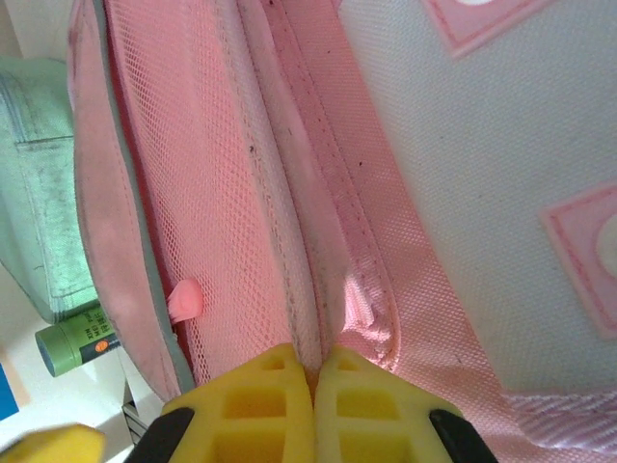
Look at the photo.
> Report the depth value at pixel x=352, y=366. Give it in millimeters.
82
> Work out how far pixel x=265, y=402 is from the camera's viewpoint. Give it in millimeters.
74
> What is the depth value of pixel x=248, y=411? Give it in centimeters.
7
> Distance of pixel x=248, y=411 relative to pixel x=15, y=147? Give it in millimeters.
344
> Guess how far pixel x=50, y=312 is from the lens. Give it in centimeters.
38
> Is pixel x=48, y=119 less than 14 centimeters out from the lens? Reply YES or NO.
NO
